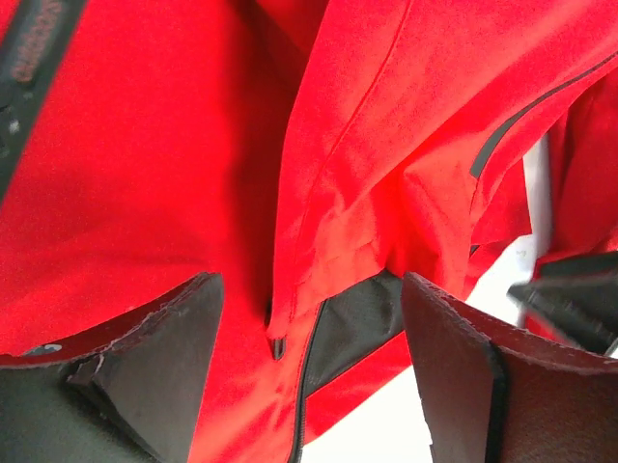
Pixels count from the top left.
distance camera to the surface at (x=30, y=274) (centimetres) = 13.0
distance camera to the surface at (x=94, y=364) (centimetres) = 6.5
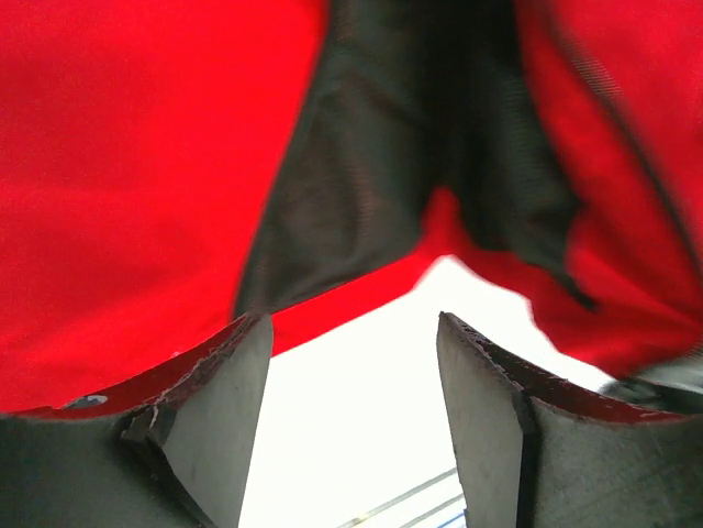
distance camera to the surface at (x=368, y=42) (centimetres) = 21.0
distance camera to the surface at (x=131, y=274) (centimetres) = 19.1
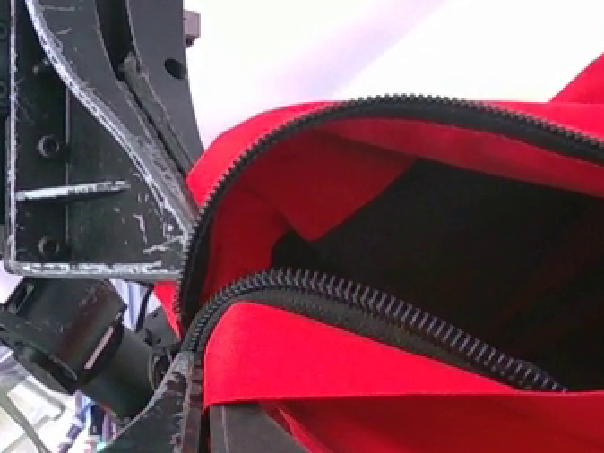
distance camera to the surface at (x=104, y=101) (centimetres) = 18.6
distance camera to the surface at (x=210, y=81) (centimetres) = 75.3
